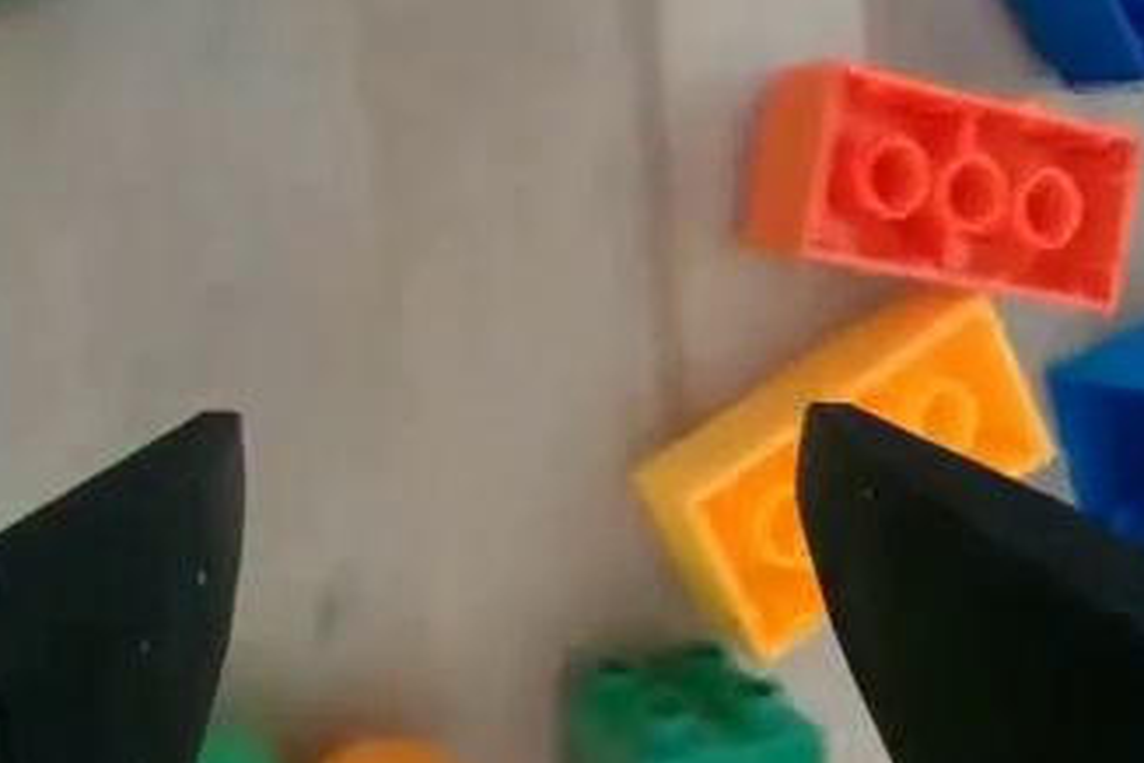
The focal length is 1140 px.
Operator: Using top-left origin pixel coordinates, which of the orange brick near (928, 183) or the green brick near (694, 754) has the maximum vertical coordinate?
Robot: The green brick
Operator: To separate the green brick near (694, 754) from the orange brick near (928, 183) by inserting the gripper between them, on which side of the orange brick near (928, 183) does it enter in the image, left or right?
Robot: Left
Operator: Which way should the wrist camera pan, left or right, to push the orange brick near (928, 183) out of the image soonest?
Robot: Left
